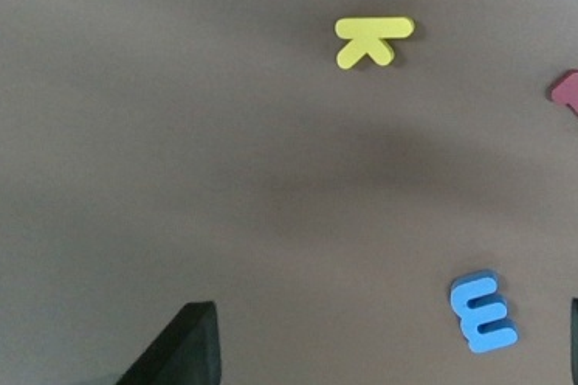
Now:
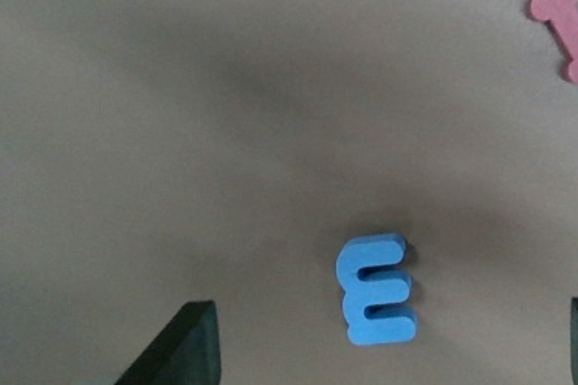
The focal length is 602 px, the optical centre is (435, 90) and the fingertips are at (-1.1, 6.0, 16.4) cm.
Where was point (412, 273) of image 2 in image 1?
[506, 296]
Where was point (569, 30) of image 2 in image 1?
out of view
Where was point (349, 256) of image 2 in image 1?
[458, 293]
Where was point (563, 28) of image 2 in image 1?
out of view
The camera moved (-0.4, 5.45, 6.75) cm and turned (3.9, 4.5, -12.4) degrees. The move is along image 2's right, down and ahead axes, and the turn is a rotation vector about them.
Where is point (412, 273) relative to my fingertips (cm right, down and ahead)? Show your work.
Same point in image 1: (506, 296)
Lens distortion: small
Corrected for the turn = (506, 296) rotated by (-3.9, -4.5, 12.4) degrees = (409, 348)
Parallax in y = 348 - 273 = 75 px
Pixels from centre = 348 - 90 = 258 px
Depth = (focal length * move down - pixels from centre * move ahead) / parallax = (602 * 5.45 - 258 * 6.75) / 75 = (3280.9 - 1741.5) / 75 = 1539.4 / 75 = 20.5 cm
Right of the camera = (x - centre x) * depth / focal length = (412 - 435) * 20.5 / 602 = -0.8 cm
Down from the camera = (y - centre y) * depth / focal length = (273 - 90) * 20.5 / 602 = 6.2 cm
Offset = (right, down, depth) - fingertips = (-0.8, 6.2, 20.5) - (-1.1, 6.0, 16.4) = (0.3, 0.2, 4.1) cm
If I closed now, would that point be between the fingertips? no
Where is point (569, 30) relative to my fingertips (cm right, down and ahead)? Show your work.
Same point in image 1: out of view, so can't triangulate
Depth ~ 18.8 cm
Right of the camera = (x - centre x) * depth / focal length = (569 - 435) * 18.8 / 602 = 4.2 cm
Down from the camera = (y - centre y) * depth / focal length = (30 - 90) * 18.8 / 602 = -1.9 cm
Offset = (right, down, depth) - fingertips = (4.2, -1.9, 18.8) - (-1.1, 6.0, 16.4) = (5.3, -7.9, 2.4) cm
If I closed now, would that point be between the fingertips? no
